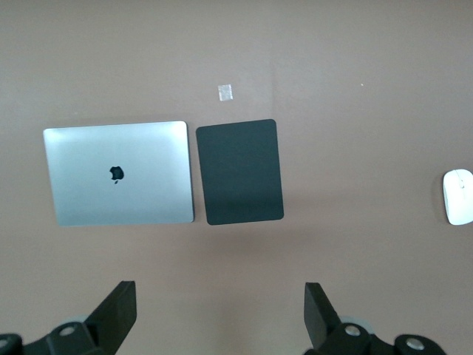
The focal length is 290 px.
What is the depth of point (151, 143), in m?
0.581
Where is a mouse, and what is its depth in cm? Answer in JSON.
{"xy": [457, 180], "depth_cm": 55.4}
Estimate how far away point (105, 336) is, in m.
0.117
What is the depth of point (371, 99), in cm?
55.2
